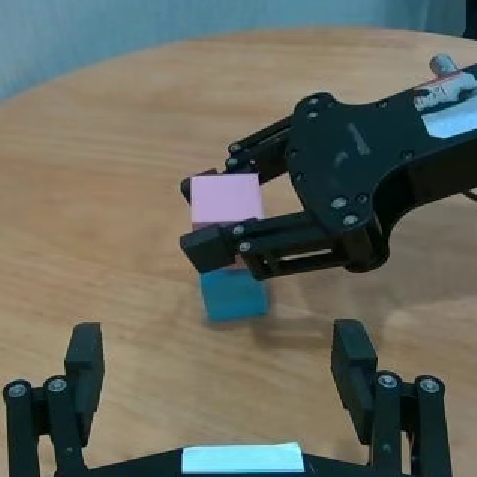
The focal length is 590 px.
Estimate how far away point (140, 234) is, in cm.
35.4
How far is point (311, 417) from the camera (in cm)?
24.7
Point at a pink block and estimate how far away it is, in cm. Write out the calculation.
Position in the image: (227, 201)
Edges: (191, 201), (260, 192)
Size in the image = √((260 - 191)² + (201 - 192)²) = 70 px
True size ≈ 3.1 cm
Depth = focal length · true size / size in the image = 590 · 3.1 / 70 = 26.1 cm
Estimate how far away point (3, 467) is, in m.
0.253
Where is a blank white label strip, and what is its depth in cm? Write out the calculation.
Position in the image: (243, 461)
Edges: (181, 461), (303, 457)
Size in the image = √((303 - 181)² + (461 - 457)²) = 122 px
True size ≈ 2.2 cm
Depth = focal length · true size / size in the image = 590 · 2.2 / 122 = 10.6 cm
